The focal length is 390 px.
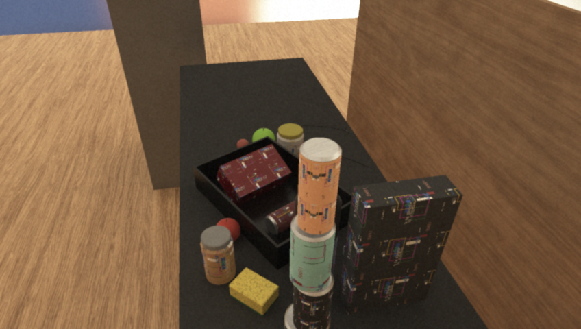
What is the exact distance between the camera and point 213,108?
4.968 ft

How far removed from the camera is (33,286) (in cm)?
180.6

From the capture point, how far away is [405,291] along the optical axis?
2.613ft

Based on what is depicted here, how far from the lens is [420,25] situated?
1388 millimetres

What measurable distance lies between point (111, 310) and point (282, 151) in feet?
3.797

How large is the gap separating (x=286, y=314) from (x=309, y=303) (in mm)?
116

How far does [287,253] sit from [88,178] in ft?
6.658

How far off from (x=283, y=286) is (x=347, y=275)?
0.534 ft

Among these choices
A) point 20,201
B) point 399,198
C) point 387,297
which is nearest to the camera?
point 399,198

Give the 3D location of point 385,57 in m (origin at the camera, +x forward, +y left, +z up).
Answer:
(1.685, -0.410, 0.460)

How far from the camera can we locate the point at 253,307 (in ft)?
2.607

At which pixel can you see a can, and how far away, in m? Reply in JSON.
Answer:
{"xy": [318, 185], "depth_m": 0.494}

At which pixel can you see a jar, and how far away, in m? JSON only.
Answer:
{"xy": [290, 137], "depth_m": 1.183}

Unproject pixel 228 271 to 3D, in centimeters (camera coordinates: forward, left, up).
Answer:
(83.6, 13.3, -22.9)

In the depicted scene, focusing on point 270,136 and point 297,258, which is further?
point 270,136

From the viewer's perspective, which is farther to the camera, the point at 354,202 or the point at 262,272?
the point at 262,272

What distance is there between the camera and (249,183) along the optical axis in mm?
1032

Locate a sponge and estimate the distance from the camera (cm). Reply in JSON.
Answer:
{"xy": [254, 291], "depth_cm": 79.7}

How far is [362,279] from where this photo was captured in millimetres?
741

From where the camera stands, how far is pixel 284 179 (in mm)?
1112
